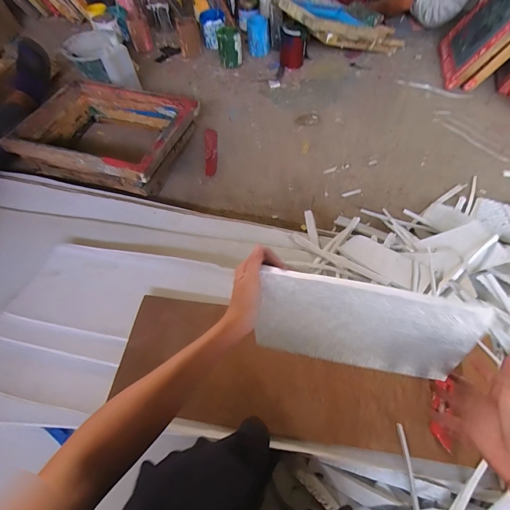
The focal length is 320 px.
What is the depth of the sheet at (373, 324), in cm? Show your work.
Edge pixels: (260, 302), (476, 344)
Real size ≈ 29.0 cm
Size in the image = √((476 − 260)² + (344 − 302)²) = 220 px
Depth = focal length × real size / size in the image = 320 × 29.0 / 220 = 42.2 cm
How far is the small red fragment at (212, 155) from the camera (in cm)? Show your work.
Edge pixels: (210, 128), (211, 176)
Real size ≈ 17.2 cm
Size in the image = √((211 − 210)² + (176 − 128)²) = 48 px
Depth = focal length × real size / size in the image = 320 × 17.2 / 48 = 114.7 cm
